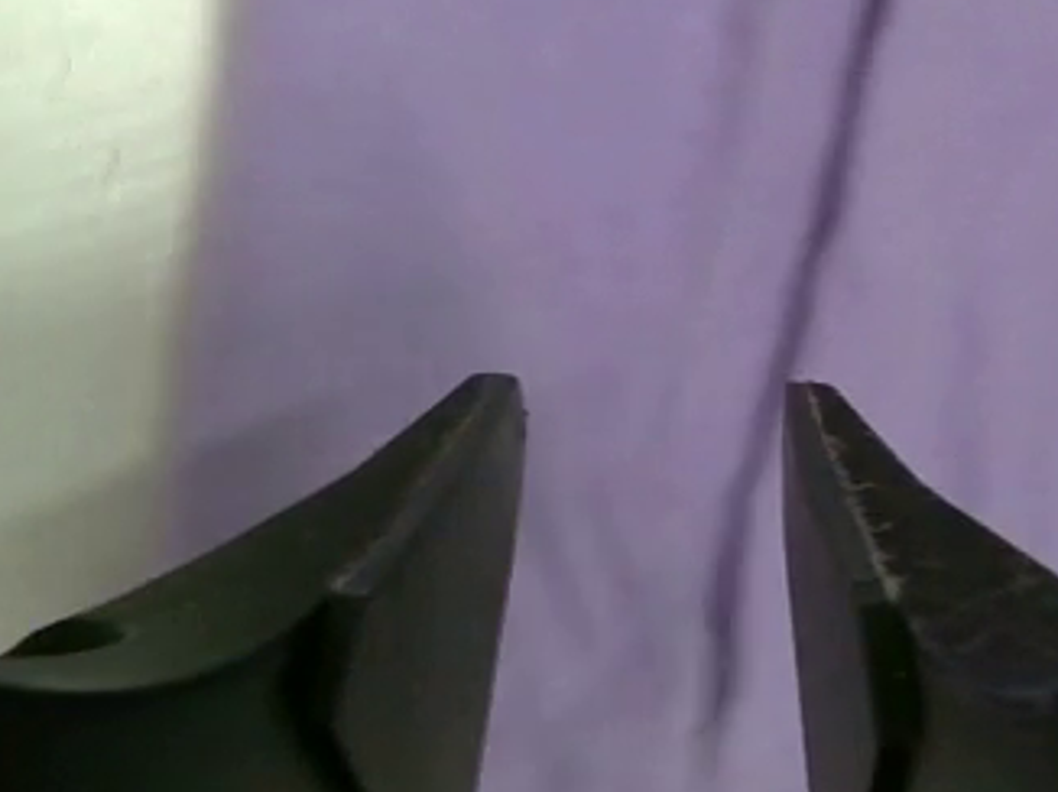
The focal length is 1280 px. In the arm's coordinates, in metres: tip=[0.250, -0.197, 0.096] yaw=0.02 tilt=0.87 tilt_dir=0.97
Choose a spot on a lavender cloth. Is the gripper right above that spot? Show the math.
Lavender cloth: pixel (592, 121)
Spot straight below the gripper: (384, 274)
Offset right in the image ≈ 0.040 m
Offset up in the image ≈ 0.024 m
Image right, in the arm's axes = (cos(yaw), sin(yaw)) = (cos(0.02), sin(0.02)) = (1.000, 0.020)
Image up, in the arm's axes = (-sin(yaw), cos(yaw)) = (-0.020, 1.000)
Move = offset right × image right + offset up × image up = 0.040 × (1.000, 0.020) + 0.024 × (-0.020, 1.000) = (0.040, 0.025) m
Goal = tip + move = (0.250, -0.197) + (0.040, 0.025) = (0.290, -0.172) m
Distance to move = √(0.040² + 0.025²) = 0.047 m
Lined up (within 0.02 m)? 0.047 ≥ 0.02, so no
